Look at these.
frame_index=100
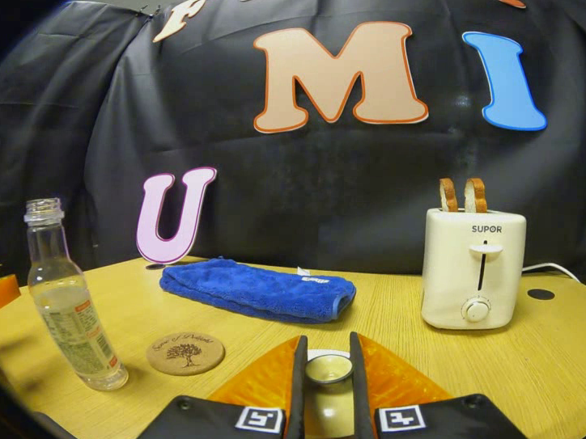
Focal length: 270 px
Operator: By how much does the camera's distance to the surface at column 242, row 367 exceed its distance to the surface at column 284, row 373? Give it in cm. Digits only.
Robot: 14
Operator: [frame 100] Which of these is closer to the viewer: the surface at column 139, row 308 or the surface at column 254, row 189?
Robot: surface at column 139, row 308
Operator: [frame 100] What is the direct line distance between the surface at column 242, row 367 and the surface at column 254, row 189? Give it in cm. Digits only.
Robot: 52
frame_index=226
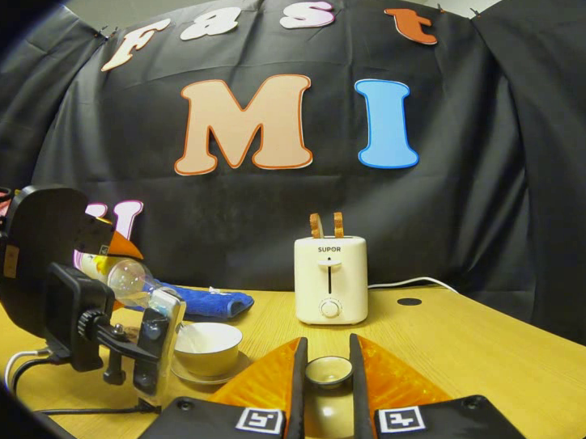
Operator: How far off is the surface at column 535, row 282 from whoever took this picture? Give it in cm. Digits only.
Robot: 51
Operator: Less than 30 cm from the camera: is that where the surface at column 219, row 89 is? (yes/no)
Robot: No.
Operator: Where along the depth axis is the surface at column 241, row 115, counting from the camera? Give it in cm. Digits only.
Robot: 69
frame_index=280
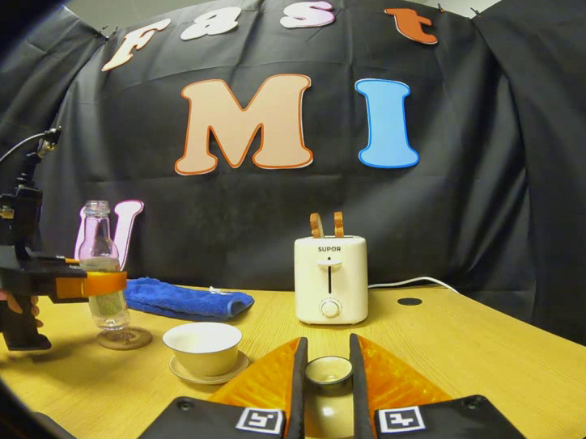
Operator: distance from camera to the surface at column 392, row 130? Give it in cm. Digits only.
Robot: 69
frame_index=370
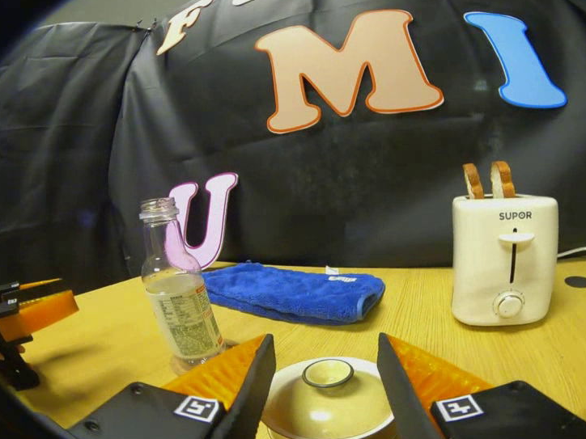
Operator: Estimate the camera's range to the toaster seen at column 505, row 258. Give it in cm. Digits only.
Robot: 21
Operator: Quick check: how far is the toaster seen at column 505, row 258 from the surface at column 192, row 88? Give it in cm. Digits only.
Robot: 96
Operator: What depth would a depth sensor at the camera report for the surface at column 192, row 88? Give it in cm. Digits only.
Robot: 74
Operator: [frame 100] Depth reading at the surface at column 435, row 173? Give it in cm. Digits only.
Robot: 52
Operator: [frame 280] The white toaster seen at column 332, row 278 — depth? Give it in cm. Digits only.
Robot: 45
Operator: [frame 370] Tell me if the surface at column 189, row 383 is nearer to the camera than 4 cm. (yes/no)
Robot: No.
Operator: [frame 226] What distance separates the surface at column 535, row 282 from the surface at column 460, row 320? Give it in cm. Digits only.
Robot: 44
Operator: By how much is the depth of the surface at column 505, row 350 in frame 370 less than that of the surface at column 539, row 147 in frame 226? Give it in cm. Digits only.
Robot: 32
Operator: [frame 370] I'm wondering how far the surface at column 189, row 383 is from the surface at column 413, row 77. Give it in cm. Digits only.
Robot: 62
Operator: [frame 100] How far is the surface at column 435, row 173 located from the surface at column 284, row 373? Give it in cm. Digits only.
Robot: 56
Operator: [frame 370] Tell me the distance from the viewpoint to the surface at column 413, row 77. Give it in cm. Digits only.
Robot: 43
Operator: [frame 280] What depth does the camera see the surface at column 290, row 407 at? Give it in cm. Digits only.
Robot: 7
